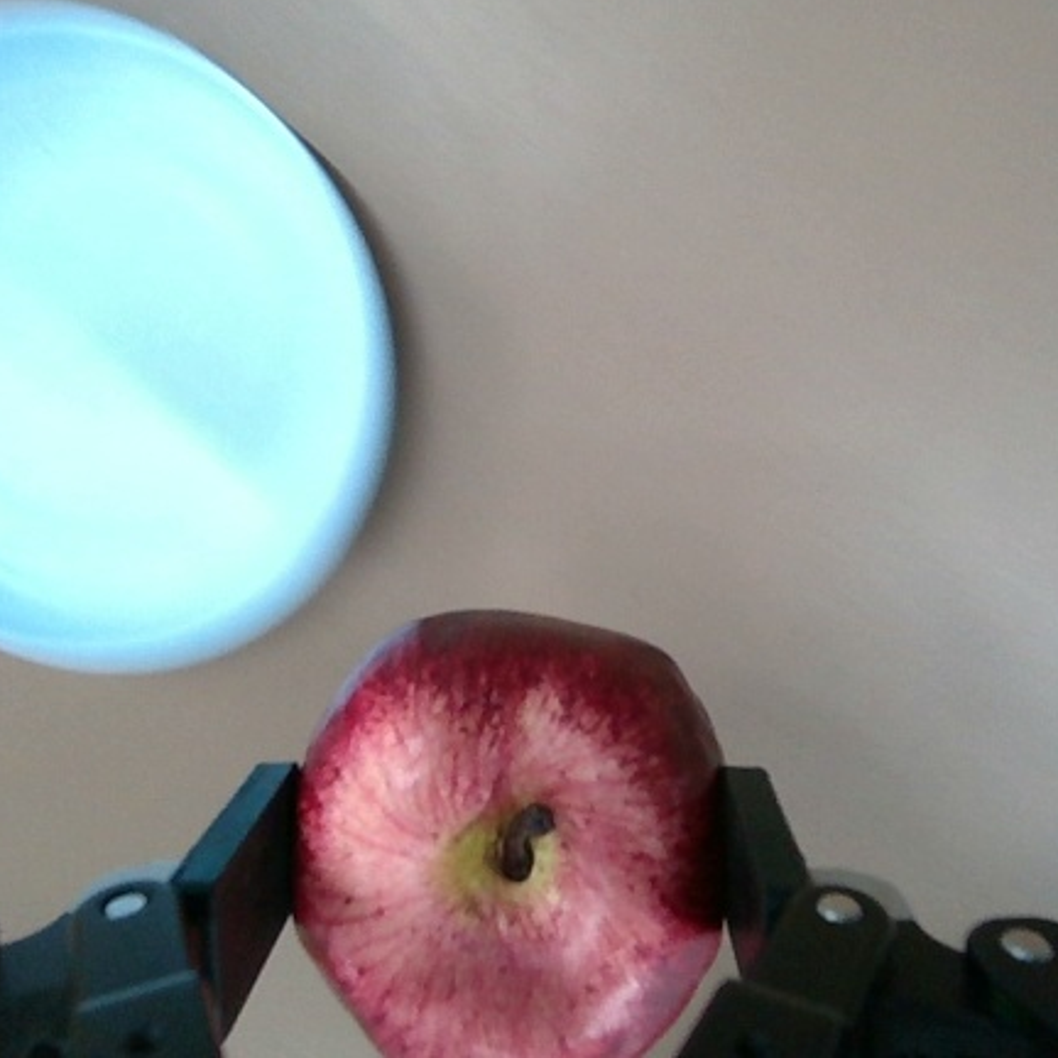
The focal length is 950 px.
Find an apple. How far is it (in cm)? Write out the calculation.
Position in the image: (508, 892)
Opposite edges: (300, 833), (716, 833)
Span in the image = 716 - 300 = 416 px
Physical span ≈ 6.1 cm
Distance = focal length * physical span / span in the image = 950 * 6.1 / 416 = 13.9 cm
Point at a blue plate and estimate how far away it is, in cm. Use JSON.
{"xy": [84, 334], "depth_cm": 30.7}
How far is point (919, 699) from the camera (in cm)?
32.1
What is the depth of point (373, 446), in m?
0.305
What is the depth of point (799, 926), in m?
0.108
